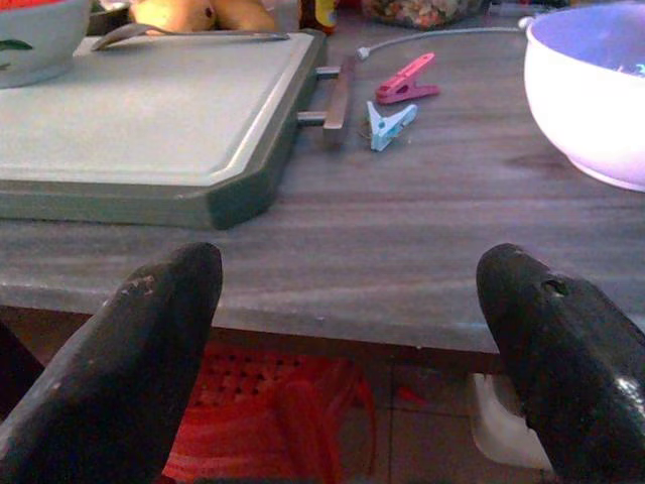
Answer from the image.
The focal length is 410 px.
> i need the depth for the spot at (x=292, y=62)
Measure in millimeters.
315 millimeters.
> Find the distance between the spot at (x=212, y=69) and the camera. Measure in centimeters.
31.2 centimeters.
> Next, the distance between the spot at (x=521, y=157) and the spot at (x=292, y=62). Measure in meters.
0.186 meters.
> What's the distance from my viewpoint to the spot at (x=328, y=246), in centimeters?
17.9 centimeters.
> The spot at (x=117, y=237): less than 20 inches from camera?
Yes.
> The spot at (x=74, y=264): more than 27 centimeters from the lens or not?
No.
